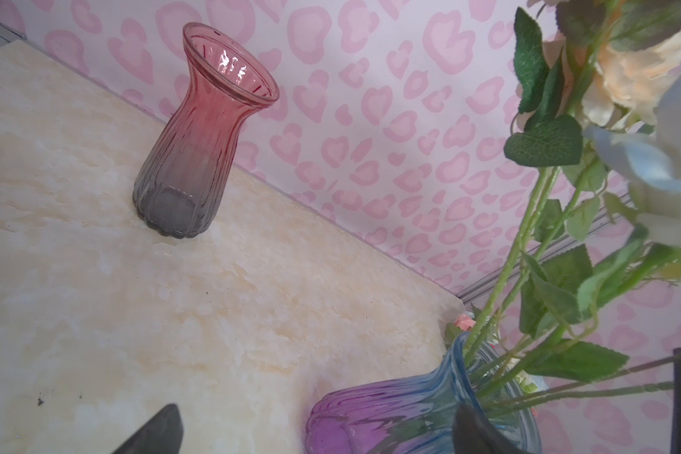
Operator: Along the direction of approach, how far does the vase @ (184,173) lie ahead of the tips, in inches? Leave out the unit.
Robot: 10.9
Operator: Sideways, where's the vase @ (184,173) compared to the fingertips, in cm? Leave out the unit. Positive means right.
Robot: -14.6
